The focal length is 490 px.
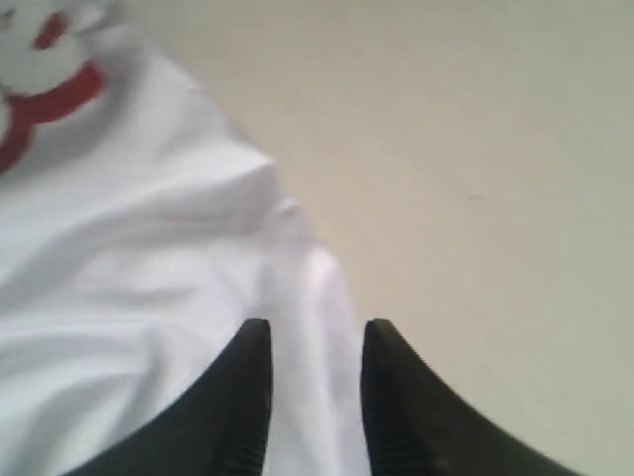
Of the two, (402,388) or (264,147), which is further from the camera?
(264,147)

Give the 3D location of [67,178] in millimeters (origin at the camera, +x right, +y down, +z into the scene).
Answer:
(-112, -18, 223)

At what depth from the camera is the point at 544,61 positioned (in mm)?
286

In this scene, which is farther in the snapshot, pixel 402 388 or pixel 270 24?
pixel 270 24

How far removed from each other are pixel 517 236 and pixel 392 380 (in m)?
0.20

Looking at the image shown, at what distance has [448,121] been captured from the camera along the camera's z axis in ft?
0.87

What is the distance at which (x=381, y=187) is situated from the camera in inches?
9.88

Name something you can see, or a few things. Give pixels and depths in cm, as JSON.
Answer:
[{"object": "shirt", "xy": [150, 248], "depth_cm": 22.4}]

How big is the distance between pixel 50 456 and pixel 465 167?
0.23m

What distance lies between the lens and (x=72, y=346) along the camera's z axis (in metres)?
0.21

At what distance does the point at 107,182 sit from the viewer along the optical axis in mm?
225

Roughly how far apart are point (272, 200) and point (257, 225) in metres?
0.01

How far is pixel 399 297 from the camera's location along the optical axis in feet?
0.78

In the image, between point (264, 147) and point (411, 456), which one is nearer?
point (411, 456)

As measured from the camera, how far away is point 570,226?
0.874ft

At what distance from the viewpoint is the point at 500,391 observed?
23.9 centimetres

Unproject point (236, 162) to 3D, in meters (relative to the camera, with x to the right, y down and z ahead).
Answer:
(-0.039, -0.028, 0.240)

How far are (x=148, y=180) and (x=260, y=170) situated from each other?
0.172ft
